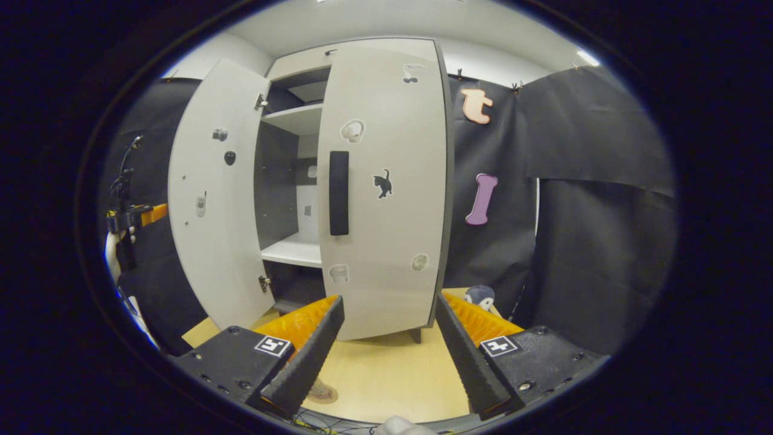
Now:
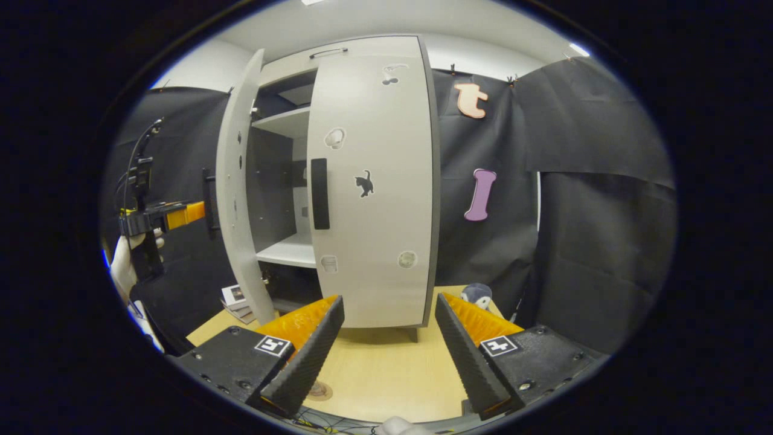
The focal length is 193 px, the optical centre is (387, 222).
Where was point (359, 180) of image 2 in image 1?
[377, 179]
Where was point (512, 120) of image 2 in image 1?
[515, 127]
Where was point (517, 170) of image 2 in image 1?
[518, 175]
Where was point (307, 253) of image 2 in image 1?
[312, 252]
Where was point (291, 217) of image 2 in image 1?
[294, 215]
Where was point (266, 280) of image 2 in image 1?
[268, 279]
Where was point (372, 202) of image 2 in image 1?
[389, 202]
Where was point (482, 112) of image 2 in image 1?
[486, 118]
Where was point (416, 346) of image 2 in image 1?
[419, 347]
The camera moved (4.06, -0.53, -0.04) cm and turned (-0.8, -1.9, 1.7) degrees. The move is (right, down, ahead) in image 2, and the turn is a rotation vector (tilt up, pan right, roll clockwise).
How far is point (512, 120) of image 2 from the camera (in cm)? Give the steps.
Match in image 1: (515, 127)
Lens distortion: too large to triangulate
Depth ≈ 77.5 cm
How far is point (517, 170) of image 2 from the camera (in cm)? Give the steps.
Match in image 1: (518, 175)
Lens distortion: too large to triangulate
Depth ≈ 84.0 cm
